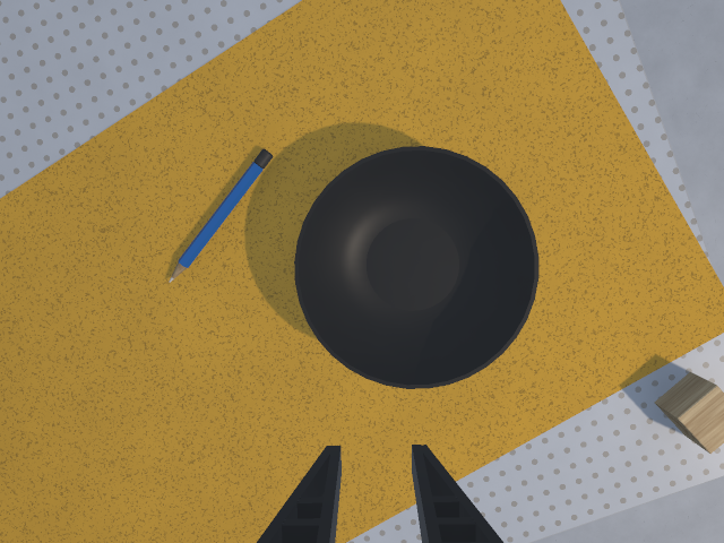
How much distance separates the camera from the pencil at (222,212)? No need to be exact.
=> 44 centimetres.
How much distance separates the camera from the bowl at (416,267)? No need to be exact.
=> 45 centimetres.
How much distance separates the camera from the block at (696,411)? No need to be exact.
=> 41 centimetres.
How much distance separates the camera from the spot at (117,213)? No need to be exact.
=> 46 centimetres.
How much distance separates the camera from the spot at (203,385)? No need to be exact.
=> 47 centimetres.
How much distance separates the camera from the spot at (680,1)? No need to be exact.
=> 101 centimetres.
